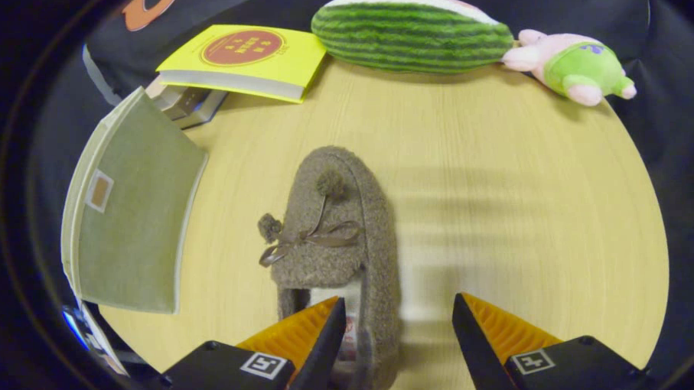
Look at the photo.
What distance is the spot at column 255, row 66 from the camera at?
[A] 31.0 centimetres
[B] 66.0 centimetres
[A]
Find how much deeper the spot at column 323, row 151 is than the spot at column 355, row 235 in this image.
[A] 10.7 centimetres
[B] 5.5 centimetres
[B]
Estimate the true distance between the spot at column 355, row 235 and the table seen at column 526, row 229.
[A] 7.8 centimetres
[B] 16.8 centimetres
[B]
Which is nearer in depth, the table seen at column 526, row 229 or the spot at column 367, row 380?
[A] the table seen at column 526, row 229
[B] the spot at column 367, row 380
[B]
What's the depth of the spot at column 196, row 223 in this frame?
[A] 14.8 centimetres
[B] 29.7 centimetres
[B]
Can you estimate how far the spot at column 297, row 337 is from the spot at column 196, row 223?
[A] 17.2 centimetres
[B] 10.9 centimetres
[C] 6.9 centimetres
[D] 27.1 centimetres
[D]
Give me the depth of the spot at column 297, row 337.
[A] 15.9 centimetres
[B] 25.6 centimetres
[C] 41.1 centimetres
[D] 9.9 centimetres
[D]
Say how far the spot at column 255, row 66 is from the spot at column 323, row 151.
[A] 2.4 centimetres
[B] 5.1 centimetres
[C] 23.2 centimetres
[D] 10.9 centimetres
[C]
